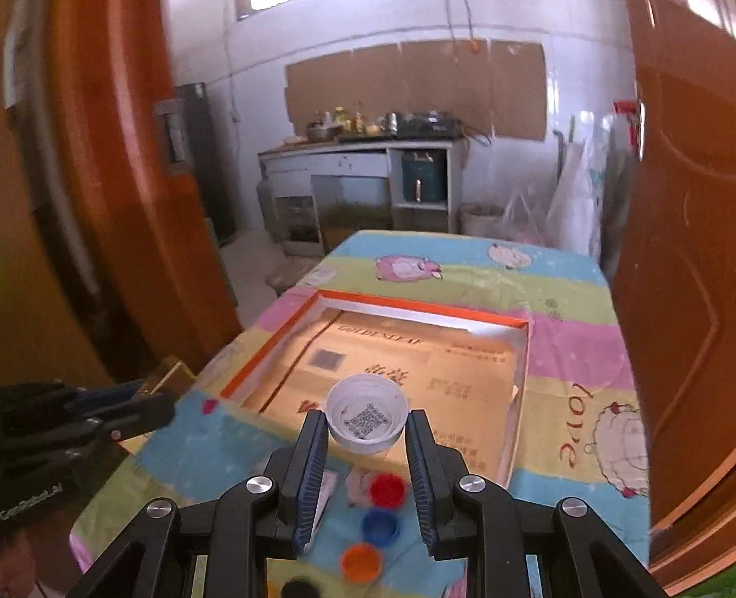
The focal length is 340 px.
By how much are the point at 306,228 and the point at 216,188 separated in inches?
43.47

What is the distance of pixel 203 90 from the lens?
2227 millimetres

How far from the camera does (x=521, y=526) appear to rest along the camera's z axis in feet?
0.182

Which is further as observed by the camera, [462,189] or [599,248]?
[462,189]

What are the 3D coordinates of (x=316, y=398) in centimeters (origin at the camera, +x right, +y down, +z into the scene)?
(-5.7, 10.9, 35.6)

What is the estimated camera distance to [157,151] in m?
0.312

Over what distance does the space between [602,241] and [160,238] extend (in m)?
1.763

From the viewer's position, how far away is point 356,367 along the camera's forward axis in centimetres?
38.7

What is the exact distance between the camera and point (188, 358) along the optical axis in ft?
1.338

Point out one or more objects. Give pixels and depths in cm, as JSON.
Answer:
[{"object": "caps", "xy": [358, 559], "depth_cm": 19.8}]

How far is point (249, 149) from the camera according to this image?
8.484ft

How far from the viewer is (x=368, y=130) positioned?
2058 mm

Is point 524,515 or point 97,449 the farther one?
point 97,449

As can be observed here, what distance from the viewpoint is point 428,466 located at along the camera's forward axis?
80 mm

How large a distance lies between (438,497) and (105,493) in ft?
1.316

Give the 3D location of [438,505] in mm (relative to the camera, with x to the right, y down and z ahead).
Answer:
(16, 47, 66)

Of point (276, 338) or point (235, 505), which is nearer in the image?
point (235, 505)

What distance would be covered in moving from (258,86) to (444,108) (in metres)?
1.496
